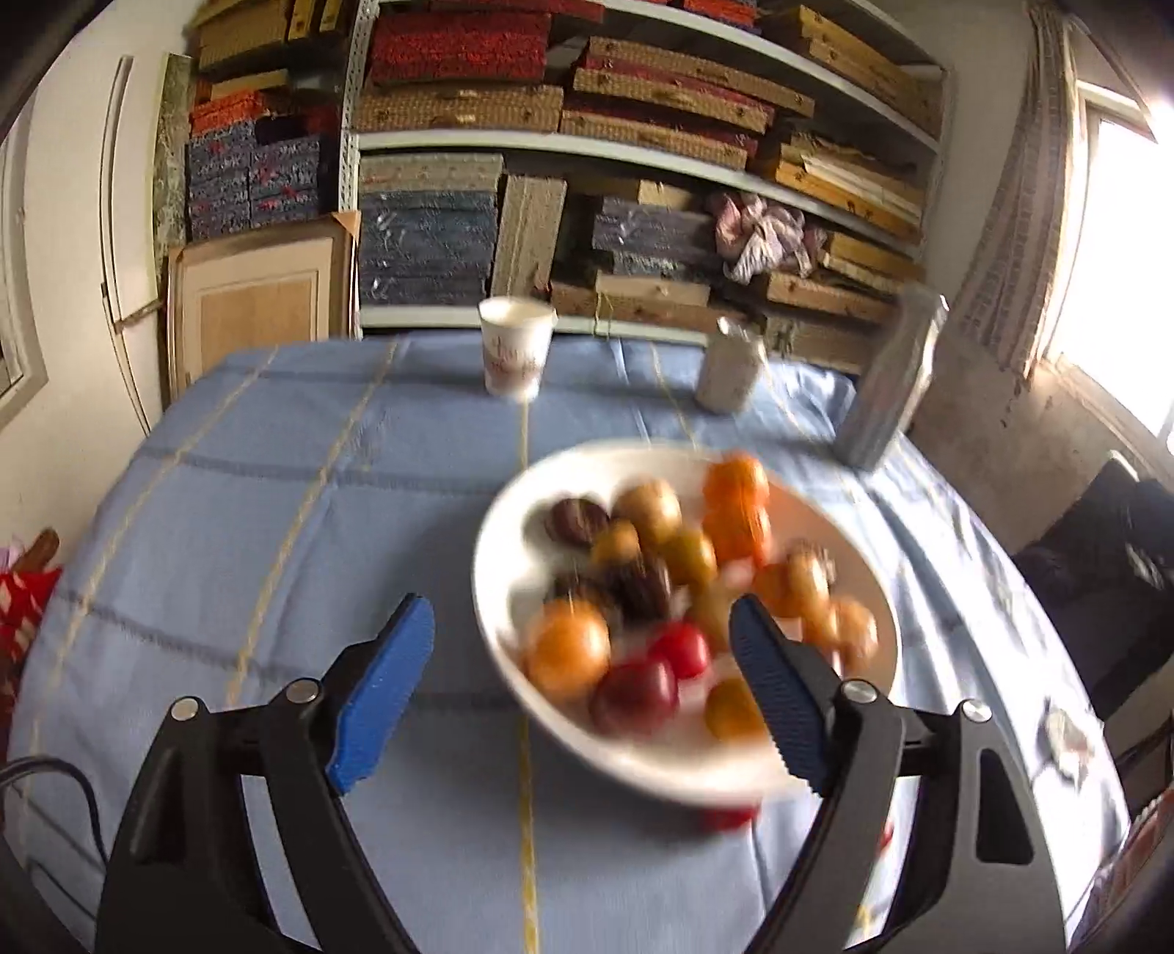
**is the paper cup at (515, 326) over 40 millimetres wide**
yes

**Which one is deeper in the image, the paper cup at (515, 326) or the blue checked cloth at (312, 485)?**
the paper cup

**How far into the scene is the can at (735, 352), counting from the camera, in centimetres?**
42.7 centimetres

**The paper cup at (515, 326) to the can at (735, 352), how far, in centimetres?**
22.1 centimetres

